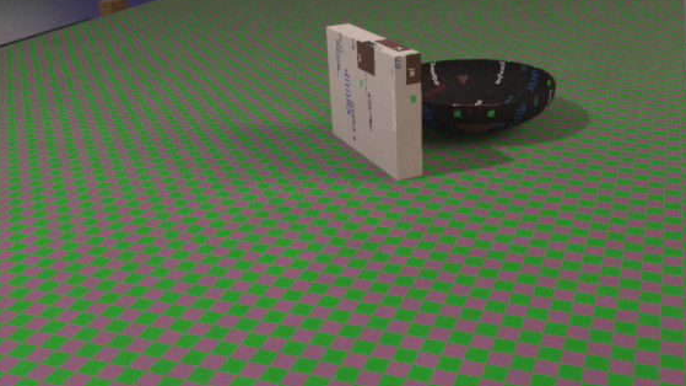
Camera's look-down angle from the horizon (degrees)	24
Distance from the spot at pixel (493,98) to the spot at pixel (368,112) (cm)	22.9
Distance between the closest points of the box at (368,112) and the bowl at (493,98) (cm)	3.1
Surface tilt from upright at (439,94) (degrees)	60
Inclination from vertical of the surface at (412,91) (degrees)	0
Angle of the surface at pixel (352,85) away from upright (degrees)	0
